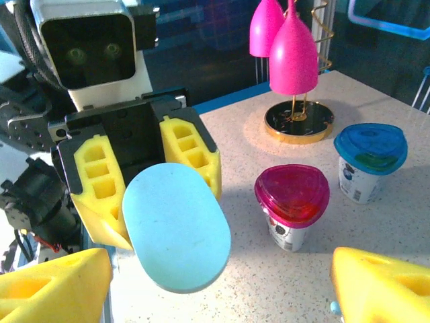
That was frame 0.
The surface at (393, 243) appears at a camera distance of 37.4 cm.
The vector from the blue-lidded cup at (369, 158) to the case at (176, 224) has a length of 34.9 cm.
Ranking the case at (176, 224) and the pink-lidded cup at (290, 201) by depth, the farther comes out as the pink-lidded cup.
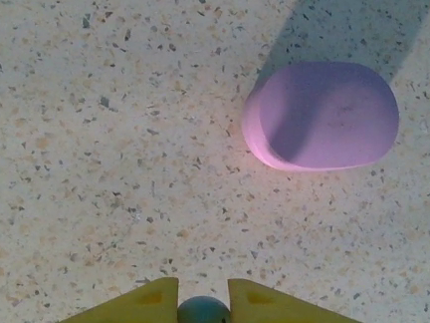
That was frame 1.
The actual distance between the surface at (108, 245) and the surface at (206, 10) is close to 10.1 cm.
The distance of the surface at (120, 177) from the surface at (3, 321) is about 6.3 cm.
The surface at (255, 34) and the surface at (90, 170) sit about 8.8 cm from each other.
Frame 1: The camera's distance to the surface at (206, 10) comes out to 16.0 cm.
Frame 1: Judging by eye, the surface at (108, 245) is 14.1 cm from the camera.
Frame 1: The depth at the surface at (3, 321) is 13.0 cm.
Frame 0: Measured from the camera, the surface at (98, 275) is 8.5 cm away.
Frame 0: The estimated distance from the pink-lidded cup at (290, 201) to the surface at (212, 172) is 21.3 cm.
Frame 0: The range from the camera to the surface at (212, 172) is 14.3 cm.
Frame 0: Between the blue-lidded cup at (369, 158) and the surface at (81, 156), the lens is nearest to the surface at (81, 156).
